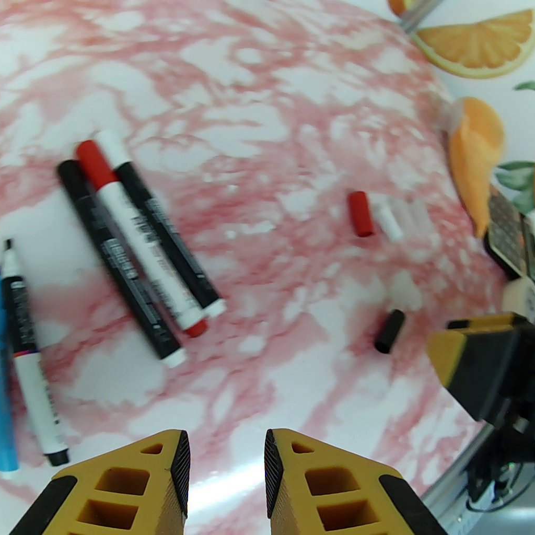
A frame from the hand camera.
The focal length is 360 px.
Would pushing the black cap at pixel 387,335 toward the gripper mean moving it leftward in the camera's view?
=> Yes
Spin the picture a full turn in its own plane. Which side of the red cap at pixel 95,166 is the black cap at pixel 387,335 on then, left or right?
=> Right
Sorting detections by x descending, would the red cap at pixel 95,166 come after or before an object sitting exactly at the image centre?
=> After
